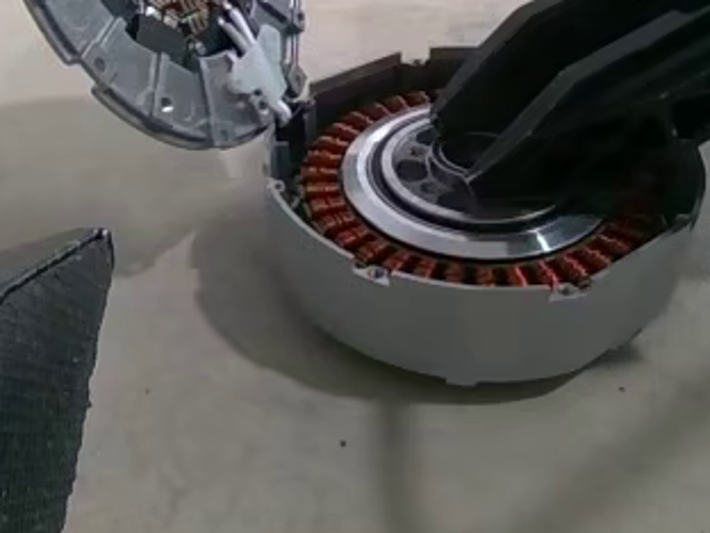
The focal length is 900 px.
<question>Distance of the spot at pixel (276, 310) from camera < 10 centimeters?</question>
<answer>no</answer>
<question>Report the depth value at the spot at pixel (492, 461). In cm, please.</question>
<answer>17.0 centimeters</answer>
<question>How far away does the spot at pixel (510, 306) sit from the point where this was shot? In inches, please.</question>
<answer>6.2 inches</answer>
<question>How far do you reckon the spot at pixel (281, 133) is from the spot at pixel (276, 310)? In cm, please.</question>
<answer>3.9 centimeters</answer>
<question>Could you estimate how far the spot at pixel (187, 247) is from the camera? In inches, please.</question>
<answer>8.5 inches</answer>
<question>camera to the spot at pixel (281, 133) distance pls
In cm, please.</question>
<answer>19.8 centimeters</answer>
